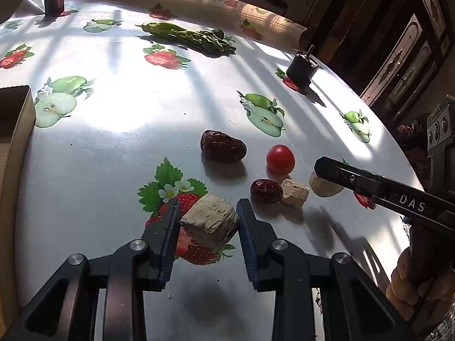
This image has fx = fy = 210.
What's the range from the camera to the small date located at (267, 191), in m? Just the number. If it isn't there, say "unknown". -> 0.18
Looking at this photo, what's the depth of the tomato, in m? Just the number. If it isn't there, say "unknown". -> 0.21
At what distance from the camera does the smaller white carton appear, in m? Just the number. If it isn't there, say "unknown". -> unknown
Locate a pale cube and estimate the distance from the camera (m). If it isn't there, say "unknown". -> (293, 193), 0.18 m
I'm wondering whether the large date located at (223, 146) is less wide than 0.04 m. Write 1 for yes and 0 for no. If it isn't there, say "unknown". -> 1
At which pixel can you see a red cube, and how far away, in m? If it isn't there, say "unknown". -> unknown
